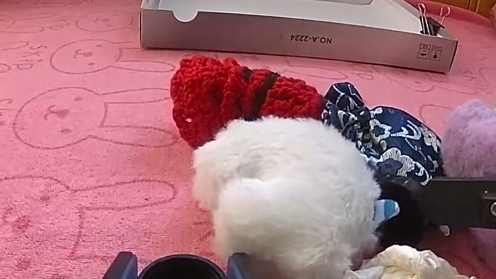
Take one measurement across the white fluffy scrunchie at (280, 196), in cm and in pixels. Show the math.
Physical size ≈ 7.3 cm
Opposite edges: (194, 193), (374, 206)
Size in the image = √((374 − 194)² + (206 − 193)²) = 180 px
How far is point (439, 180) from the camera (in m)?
0.16
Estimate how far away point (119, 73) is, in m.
0.34
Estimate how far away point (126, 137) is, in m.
0.26
